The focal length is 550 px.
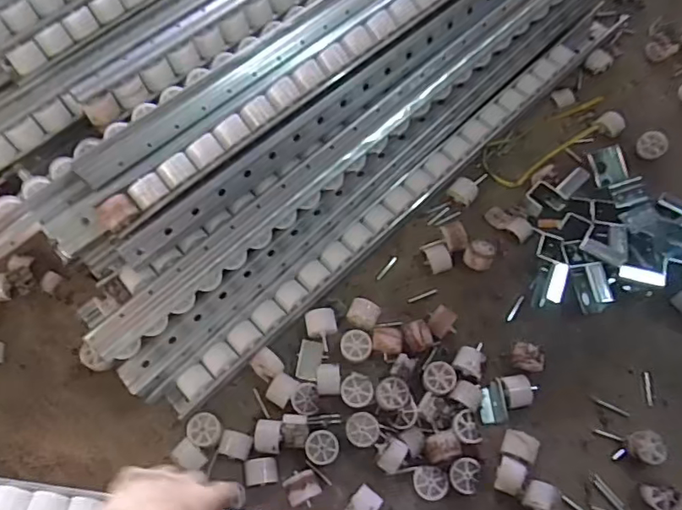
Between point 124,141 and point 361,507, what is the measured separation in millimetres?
450

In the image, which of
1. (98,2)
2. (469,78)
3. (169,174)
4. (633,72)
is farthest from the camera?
(633,72)

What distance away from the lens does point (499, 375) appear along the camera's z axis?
639 millimetres

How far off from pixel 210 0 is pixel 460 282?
1.479 ft

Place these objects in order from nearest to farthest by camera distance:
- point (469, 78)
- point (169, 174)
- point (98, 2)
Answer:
point (169, 174), point (98, 2), point (469, 78)

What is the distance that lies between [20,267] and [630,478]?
0.75 m

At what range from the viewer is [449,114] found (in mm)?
709

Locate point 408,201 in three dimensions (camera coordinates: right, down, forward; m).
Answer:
(0.084, -0.066, 0.692)

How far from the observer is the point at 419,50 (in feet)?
2.30

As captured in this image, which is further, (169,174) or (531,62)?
(531,62)

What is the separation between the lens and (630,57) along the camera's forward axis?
0.83 meters

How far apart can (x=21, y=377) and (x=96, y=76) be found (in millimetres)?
359

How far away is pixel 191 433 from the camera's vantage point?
0.59 metres

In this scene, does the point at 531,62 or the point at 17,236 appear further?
the point at 531,62

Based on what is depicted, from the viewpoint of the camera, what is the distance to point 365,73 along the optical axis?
665 mm

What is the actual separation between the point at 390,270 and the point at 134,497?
1.254ft

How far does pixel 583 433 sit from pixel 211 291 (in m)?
0.43

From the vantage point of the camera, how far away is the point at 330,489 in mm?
592

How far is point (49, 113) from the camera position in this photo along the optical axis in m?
0.61

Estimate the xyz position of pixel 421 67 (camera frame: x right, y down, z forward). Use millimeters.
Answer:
(99, -232, 691)

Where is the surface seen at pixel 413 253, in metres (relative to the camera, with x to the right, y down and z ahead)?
(0.092, -0.002, 0.705)

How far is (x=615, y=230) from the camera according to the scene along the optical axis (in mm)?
667

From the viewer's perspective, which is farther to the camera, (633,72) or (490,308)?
(633,72)
